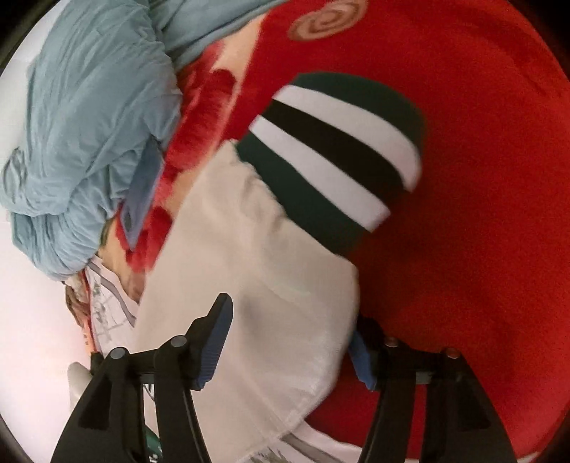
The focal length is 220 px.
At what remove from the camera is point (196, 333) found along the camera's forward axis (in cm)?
7.9

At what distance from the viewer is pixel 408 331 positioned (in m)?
0.086

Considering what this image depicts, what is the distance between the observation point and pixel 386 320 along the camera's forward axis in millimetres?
92

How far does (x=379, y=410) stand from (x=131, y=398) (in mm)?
81

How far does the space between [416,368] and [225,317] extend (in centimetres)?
8.8

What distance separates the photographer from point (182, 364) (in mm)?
63

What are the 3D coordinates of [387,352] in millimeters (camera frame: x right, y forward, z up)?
(38, 67, -42)

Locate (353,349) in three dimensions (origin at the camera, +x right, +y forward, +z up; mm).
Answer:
(30, 84, -48)

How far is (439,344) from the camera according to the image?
0.076m

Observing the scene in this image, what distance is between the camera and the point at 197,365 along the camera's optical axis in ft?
0.211

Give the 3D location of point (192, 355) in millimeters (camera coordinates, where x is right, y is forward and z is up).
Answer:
(-35, 68, -43)

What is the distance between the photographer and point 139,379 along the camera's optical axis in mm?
55

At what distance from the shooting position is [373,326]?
8.4 cm

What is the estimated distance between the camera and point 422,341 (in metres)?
0.081
